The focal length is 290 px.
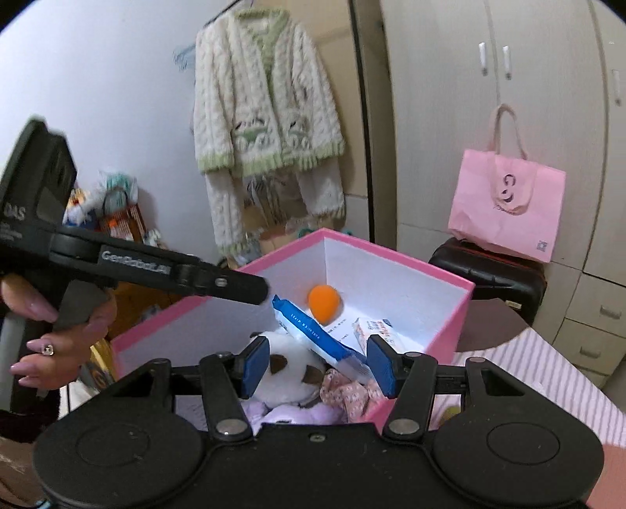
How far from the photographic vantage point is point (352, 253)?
13.97 inches

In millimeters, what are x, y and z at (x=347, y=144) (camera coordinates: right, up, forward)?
(130, 558, 1133)

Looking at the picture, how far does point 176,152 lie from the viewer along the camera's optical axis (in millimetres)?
1280

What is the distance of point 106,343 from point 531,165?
1.539 m

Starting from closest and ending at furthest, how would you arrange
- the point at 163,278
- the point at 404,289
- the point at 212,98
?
the point at 163,278
the point at 404,289
the point at 212,98

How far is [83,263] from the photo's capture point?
0.320ft

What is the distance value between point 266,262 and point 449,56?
834mm

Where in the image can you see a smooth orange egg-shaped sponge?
[322, 302]

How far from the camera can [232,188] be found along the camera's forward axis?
3.220 feet

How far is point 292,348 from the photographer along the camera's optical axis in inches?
10.14

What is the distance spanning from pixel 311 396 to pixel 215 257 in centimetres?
153.5

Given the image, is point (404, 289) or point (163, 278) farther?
point (404, 289)

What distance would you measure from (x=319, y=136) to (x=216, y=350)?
93.1cm

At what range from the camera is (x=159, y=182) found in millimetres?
1273

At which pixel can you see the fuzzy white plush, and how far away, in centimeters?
[287,370], 24.4 centimeters

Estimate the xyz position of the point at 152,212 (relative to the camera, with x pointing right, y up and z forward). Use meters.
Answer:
(-0.839, 0.333, 1.303)

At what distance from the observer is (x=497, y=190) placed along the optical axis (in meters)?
0.657

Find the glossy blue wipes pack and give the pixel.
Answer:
[313, 332]

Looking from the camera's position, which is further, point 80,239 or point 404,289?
point 404,289

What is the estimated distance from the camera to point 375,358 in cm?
12.3

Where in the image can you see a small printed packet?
[377, 327]
